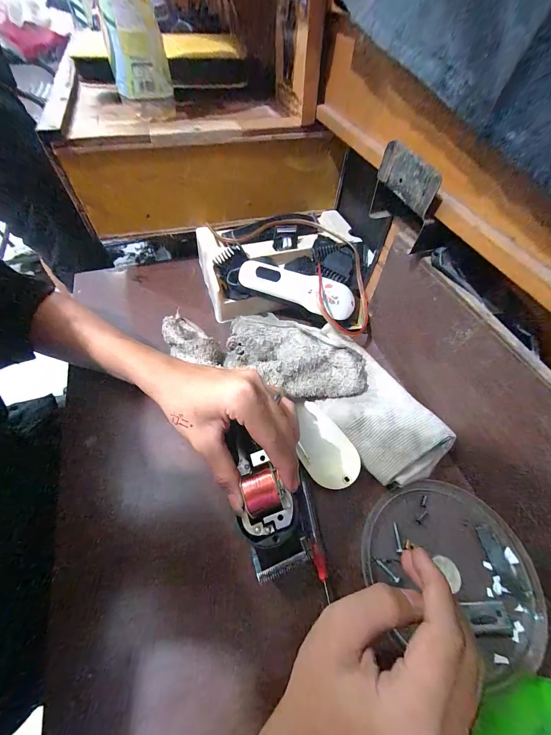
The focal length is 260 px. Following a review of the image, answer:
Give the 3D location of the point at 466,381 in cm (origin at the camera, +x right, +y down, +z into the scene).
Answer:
(16.9, 1.2, 23.3)

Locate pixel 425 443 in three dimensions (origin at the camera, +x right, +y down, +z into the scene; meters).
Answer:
(0.144, 0.073, 0.254)

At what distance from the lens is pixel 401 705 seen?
0.397 feet

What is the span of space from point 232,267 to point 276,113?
0.215 meters

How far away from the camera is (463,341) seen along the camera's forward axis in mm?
224

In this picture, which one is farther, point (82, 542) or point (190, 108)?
point (190, 108)

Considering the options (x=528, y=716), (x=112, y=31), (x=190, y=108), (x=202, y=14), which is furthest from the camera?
(x=202, y=14)

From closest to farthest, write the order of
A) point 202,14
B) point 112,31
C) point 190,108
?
point 112,31
point 190,108
point 202,14

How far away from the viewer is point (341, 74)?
1.128ft

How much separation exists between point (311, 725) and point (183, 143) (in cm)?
49.0

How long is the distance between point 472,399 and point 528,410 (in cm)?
4.5

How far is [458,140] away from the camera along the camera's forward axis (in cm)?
18.6

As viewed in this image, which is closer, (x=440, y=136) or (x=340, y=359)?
(x=440, y=136)

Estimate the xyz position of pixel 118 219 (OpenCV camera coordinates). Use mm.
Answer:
(-211, -198, 354)

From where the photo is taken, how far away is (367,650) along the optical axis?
0.150 m

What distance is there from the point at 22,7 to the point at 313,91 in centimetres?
85.9

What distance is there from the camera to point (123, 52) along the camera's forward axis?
0.877ft

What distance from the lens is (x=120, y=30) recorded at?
10.40 inches

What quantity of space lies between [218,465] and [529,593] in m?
0.266

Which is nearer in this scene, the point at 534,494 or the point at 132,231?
the point at 534,494

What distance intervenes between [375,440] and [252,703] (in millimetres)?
209

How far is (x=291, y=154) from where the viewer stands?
1.149 ft

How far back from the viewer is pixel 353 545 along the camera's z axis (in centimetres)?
23.0
